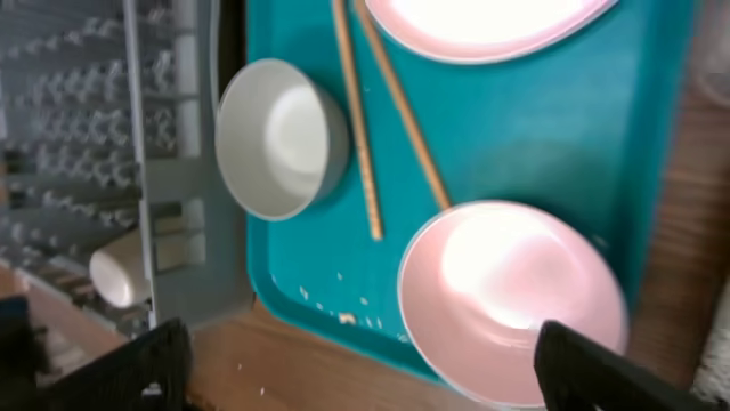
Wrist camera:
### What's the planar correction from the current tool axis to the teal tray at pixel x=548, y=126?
right: 11.1 cm, then up: 2.1 cm

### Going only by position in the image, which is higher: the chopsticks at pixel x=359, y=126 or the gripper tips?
the chopsticks at pixel x=359, y=126

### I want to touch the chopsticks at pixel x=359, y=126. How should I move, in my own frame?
left: 0.3 cm, then up: 0.7 cm, then forward: 21.1 cm

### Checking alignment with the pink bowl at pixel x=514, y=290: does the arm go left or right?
right

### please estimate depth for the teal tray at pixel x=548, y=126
22.2 cm

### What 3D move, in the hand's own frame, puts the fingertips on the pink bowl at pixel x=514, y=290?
right: 9.8 cm, then down: 7.9 cm, then forward: 12.3 cm

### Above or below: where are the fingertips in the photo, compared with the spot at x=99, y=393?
above

